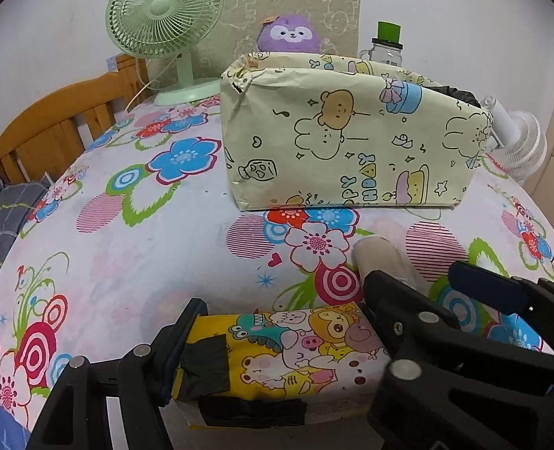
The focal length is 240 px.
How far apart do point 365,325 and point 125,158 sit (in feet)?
1.033

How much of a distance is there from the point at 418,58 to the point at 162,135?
709mm

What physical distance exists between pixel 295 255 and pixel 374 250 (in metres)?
0.051

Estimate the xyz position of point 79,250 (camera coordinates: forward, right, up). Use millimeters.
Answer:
(153, -166, -18)

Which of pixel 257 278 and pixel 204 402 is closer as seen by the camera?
pixel 204 402

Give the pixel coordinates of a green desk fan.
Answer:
(164, 22)

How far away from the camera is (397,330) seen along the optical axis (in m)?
0.073

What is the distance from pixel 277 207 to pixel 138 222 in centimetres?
11.2

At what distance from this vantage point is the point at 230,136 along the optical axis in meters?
0.131

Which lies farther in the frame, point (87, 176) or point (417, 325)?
point (87, 176)

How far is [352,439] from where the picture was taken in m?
0.075

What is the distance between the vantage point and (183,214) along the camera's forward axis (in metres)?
0.180

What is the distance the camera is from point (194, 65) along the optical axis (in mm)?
514

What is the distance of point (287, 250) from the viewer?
0.504ft

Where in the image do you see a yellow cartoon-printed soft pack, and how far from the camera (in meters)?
(294, 353), 0.078 meters

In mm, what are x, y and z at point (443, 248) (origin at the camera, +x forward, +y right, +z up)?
(151, 125, -16)

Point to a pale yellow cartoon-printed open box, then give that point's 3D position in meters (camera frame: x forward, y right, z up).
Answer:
(353, 137), at (0.134, 0.045, 0.053)

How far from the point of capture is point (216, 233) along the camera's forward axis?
165 mm

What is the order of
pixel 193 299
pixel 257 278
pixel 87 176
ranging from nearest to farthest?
pixel 193 299 < pixel 257 278 < pixel 87 176

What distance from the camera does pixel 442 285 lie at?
0.428 feet
